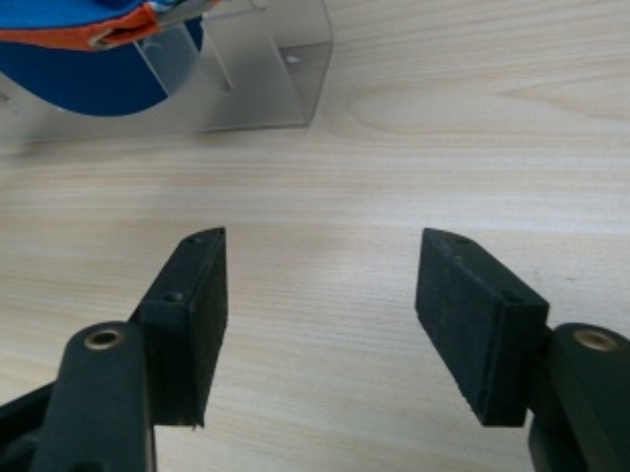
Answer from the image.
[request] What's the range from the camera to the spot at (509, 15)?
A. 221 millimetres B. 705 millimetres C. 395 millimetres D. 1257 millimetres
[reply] A
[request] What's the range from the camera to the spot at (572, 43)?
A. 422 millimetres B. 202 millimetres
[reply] B
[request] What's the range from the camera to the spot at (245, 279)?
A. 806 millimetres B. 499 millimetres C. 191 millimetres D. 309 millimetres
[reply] C
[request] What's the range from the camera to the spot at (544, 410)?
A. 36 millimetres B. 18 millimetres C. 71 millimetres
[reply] C
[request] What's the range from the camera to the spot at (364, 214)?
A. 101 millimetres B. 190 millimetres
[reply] B
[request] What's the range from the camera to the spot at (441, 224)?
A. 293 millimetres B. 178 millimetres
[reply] B
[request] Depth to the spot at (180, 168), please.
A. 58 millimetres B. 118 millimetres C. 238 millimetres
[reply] C
